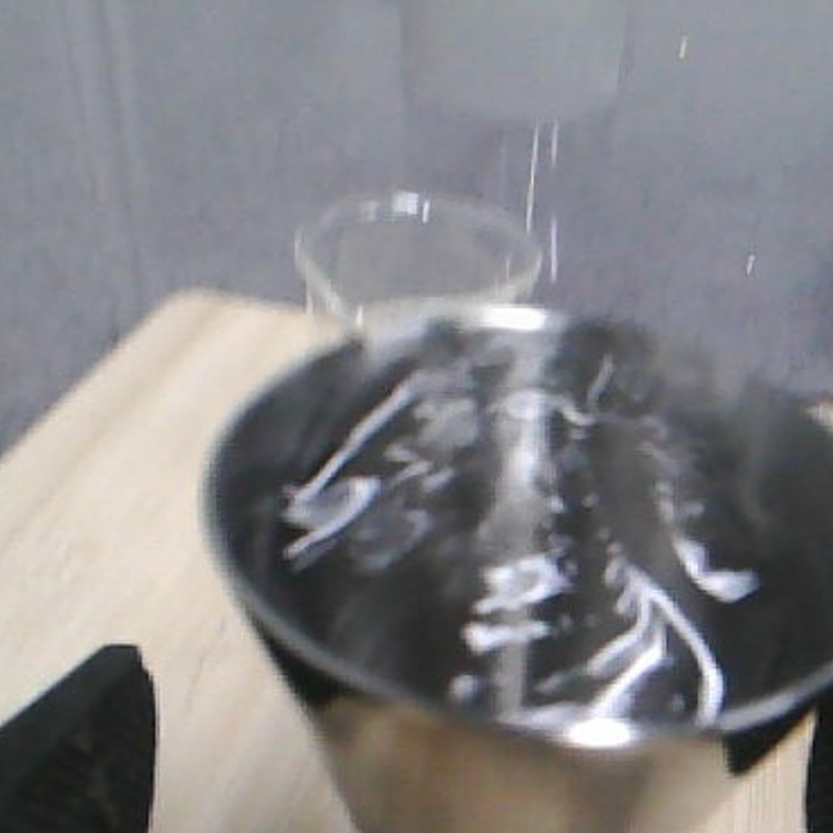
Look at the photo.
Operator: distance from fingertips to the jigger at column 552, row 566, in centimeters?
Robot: 2.0 cm
